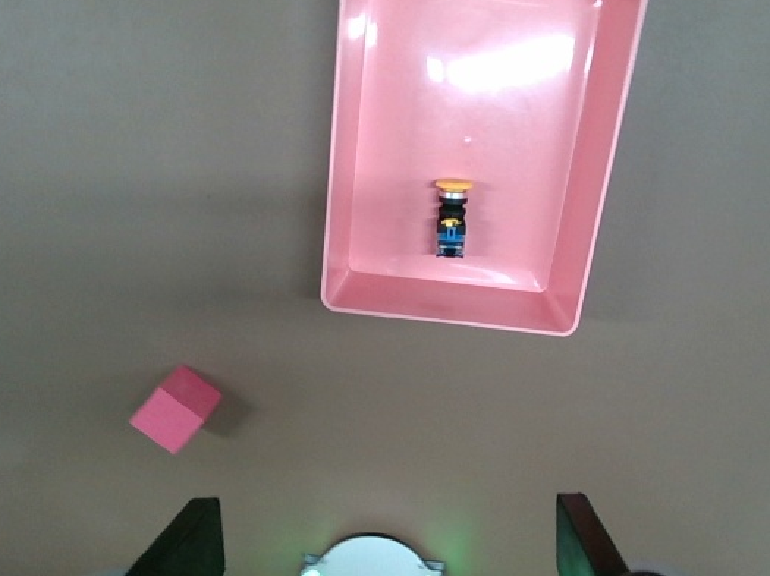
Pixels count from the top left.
the button lateral position vs fingertips: right 38 mm
the tray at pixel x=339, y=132 lateral position vs fingertips: left 64 mm
the button height off gripper centerline, wrist view: up 91 mm
